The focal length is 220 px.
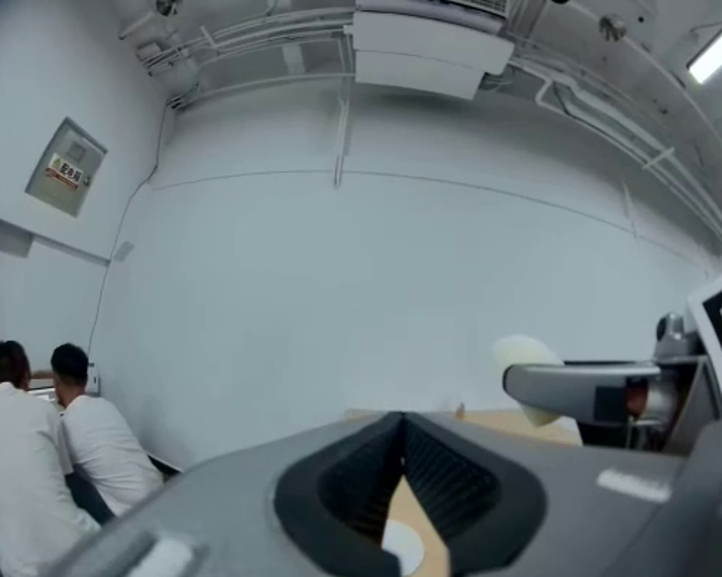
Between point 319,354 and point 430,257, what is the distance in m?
0.748

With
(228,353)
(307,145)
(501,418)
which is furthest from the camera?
(307,145)

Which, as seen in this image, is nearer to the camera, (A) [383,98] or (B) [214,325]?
(B) [214,325]

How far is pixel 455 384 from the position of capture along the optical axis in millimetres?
981

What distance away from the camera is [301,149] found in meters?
1.309

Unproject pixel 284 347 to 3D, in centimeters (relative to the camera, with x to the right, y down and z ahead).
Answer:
(-38.6, 28.9, 107.1)

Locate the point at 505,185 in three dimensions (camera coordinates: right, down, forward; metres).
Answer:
(0.906, -0.687, 1.194)

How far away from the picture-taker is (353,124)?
4.473 ft

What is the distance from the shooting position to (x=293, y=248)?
117.4 cm

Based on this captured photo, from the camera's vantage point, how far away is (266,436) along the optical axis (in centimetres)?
98.5

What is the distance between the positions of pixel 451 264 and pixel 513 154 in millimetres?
1065

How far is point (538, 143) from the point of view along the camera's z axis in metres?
1.288

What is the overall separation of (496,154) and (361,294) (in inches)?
53.57

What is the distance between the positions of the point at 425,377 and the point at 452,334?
9.95 inches

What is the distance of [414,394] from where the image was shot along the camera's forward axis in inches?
38.83

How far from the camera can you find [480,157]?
1.264m

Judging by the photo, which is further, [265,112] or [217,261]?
[265,112]

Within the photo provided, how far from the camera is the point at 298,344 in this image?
107.0 cm

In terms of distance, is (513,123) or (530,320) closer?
(530,320)

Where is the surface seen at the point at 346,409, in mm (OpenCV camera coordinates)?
(-82, 582, 990)

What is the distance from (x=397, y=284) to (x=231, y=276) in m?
0.903

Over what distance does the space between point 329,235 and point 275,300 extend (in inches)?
17.28

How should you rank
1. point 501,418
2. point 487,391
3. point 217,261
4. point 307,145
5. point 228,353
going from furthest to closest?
point 307,145
point 217,261
point 228,353
point 487,391
point 501,418
